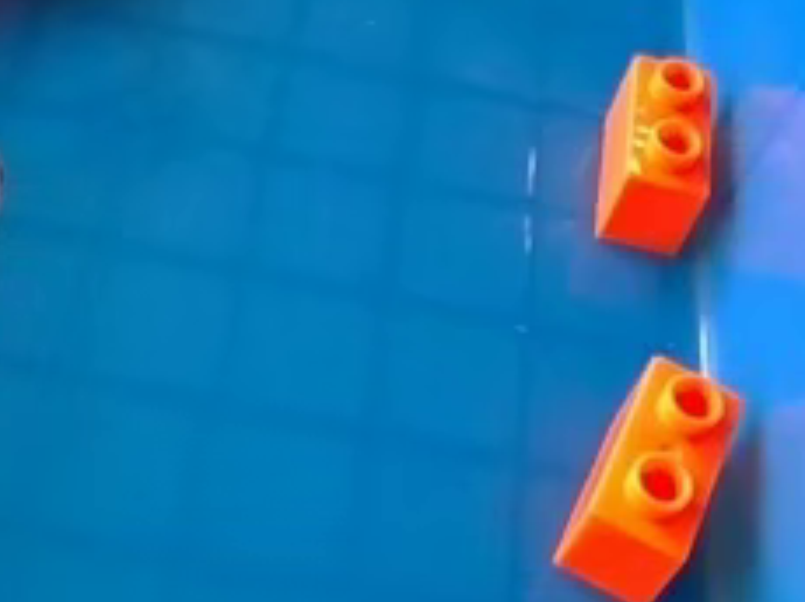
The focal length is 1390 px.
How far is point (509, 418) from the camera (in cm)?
22.2
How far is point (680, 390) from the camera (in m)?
0.205
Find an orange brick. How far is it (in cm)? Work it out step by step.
Position in the image: (631, 537)
Edges: (605, 590), (701, 376)
Size in pixels = sqrt((701 - 605)**2 + (590 - 376)**2) = 235 px
True size ~ 3.4 cm
Distance from the camera = focal length * true size / size in pixels = 1390 * 3.4 / 235 = 20.1 cm
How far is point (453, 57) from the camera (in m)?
0.272
